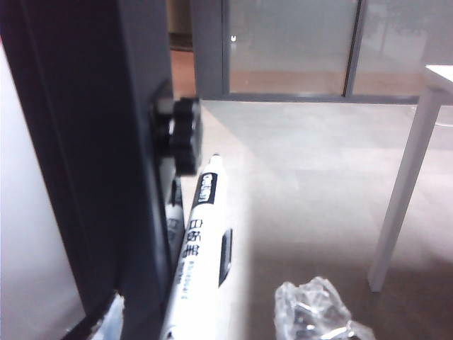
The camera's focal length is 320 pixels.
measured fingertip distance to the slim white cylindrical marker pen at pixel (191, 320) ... 0.8cm
